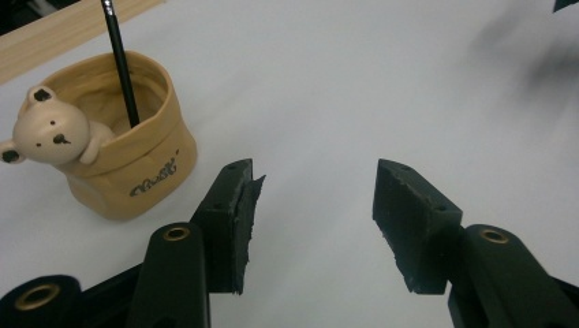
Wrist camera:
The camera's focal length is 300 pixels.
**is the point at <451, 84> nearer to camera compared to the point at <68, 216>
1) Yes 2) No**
2

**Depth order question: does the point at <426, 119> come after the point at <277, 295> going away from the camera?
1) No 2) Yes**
2

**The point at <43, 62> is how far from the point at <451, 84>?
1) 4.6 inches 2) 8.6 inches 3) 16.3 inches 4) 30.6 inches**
3

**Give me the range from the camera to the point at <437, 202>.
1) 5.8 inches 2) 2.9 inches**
2

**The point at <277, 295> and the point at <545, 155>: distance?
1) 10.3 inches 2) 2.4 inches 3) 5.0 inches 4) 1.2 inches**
1

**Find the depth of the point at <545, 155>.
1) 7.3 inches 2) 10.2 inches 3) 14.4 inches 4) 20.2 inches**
2

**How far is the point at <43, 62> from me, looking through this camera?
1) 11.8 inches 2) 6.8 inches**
1

